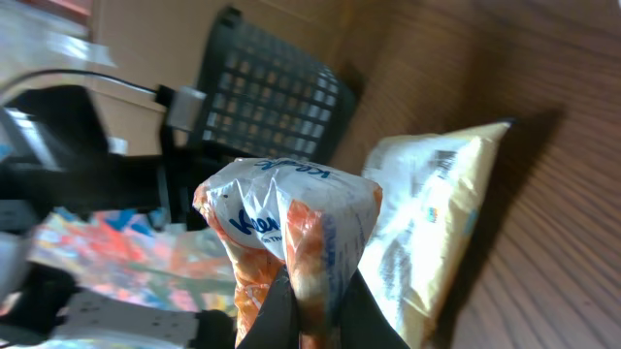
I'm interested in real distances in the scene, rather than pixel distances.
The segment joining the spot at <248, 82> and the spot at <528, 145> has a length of 40.9 centimetres.
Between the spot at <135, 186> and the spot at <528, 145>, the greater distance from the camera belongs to the spot at <135, 186>.
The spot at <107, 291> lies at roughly 120.1 centimetres from the camera.
